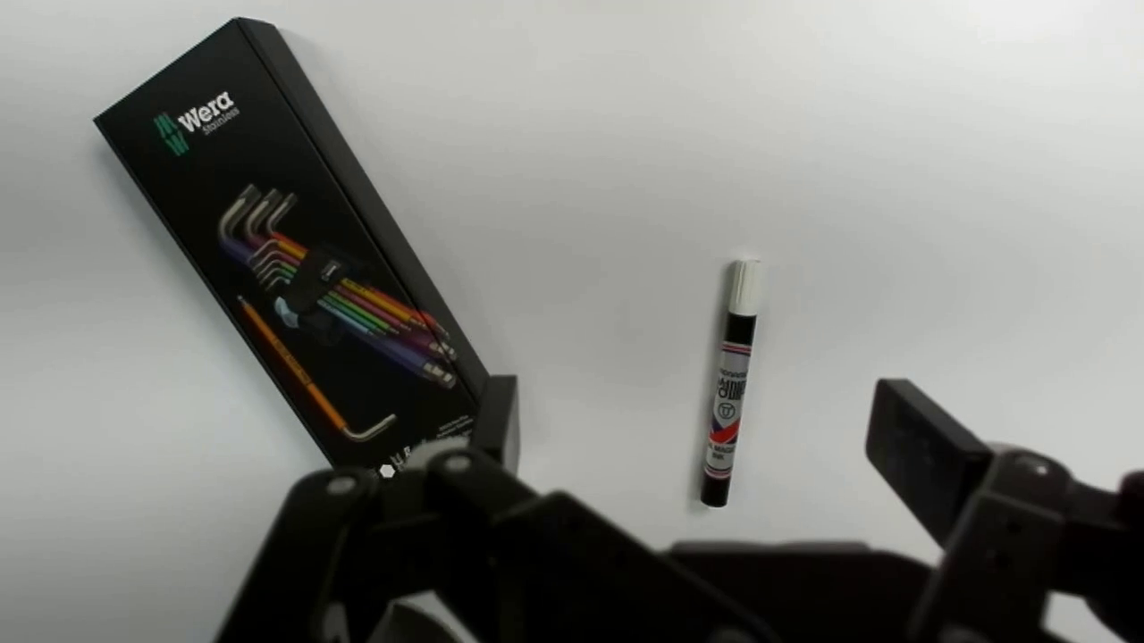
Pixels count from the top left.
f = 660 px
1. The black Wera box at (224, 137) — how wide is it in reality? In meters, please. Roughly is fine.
0.10 metres
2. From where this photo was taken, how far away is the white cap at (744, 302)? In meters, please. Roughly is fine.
0.34 metres
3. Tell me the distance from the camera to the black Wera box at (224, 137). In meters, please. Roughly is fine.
0.32 metres
